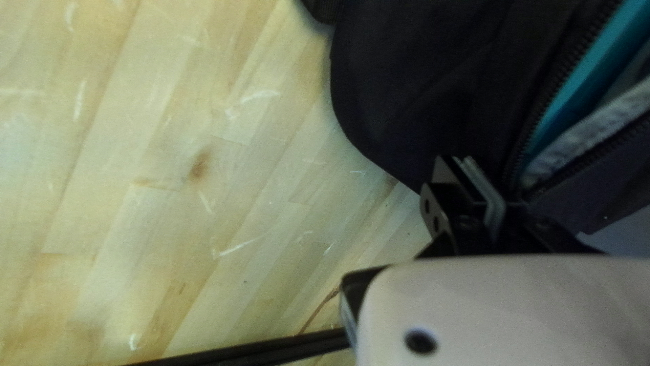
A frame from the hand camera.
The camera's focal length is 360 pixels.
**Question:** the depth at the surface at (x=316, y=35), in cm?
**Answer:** Its depth is about 20.7cm.

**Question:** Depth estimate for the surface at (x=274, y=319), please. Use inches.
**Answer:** About 14.8in.

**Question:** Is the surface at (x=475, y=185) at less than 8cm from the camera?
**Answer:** no

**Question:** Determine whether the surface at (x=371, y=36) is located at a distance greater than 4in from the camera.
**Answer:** yes

